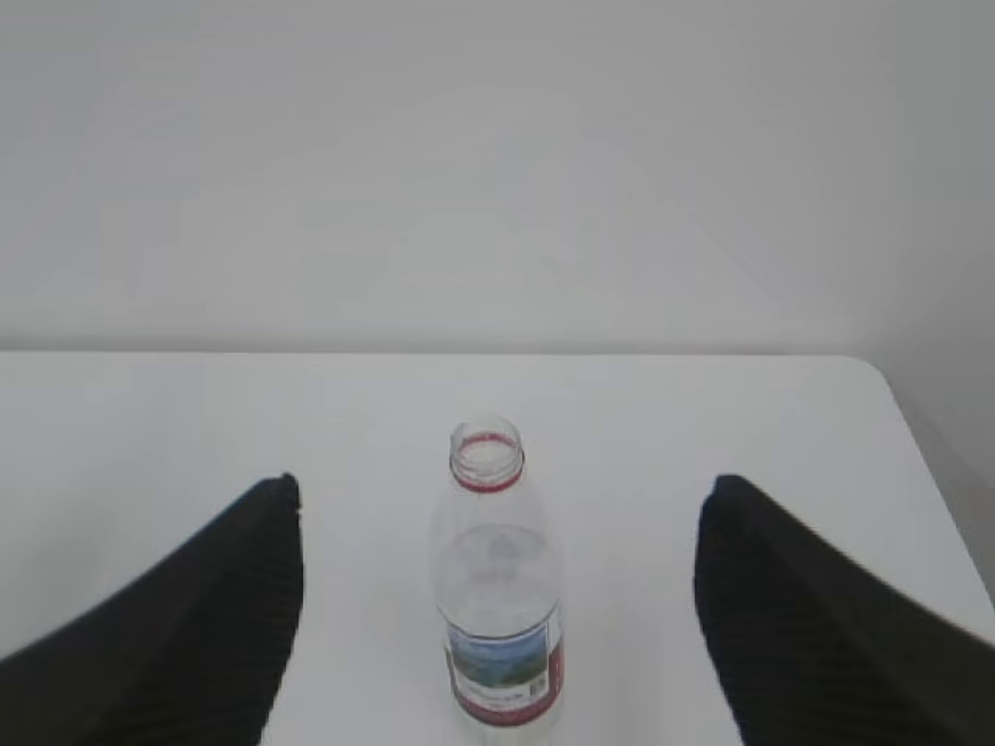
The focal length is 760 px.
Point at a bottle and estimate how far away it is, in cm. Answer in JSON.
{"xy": [498, 623], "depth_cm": 33.8}
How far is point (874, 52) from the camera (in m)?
0.51
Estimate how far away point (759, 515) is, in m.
0.10
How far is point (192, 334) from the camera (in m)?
0.71
